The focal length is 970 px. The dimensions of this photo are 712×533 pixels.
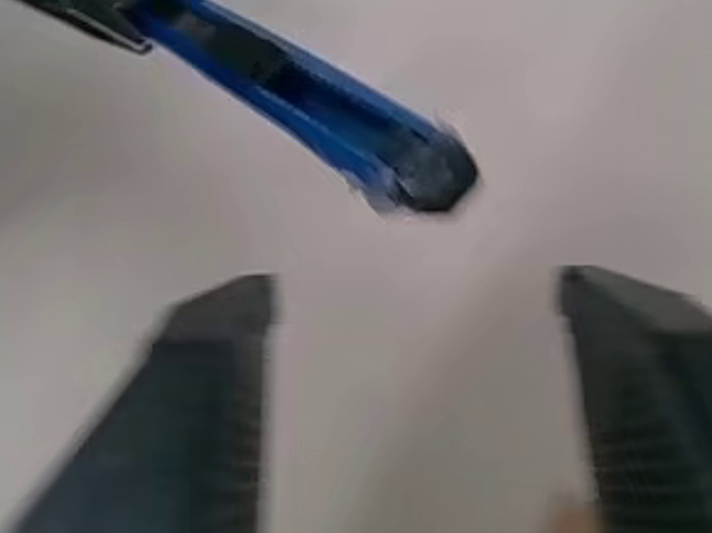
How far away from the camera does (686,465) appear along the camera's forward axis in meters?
0.069

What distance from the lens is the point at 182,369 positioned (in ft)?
0.246

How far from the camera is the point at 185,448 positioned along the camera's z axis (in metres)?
0.068

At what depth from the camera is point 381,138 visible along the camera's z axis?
144 millimetres

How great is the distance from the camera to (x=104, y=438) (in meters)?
0.069

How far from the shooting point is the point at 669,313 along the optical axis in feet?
0.269

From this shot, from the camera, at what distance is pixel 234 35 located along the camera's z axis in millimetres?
186

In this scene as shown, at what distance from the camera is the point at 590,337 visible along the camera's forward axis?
0.315 feet

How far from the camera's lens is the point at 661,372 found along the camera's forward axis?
74 millimetres
